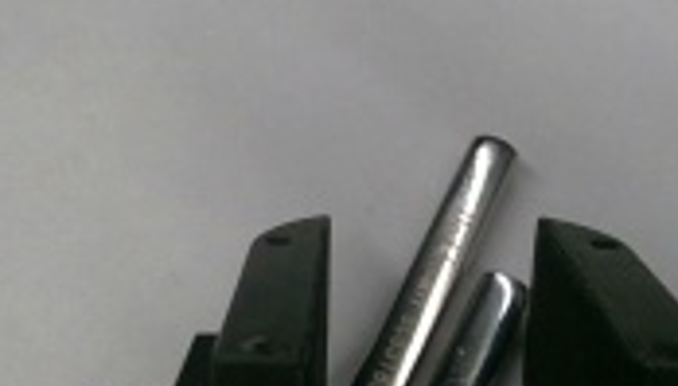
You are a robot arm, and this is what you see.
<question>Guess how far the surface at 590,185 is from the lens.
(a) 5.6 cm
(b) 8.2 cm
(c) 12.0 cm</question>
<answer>c</answer>
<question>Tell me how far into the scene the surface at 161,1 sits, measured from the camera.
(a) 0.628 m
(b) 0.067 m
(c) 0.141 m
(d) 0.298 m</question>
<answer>c</answer>
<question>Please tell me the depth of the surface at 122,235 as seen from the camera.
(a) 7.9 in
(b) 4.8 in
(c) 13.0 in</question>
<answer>b</answer>
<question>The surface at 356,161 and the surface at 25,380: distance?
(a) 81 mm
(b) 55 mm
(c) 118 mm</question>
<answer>b</answer>
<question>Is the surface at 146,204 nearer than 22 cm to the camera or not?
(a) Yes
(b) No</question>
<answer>a</answer>
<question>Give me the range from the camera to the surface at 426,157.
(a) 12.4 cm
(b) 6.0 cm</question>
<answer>a</answer>
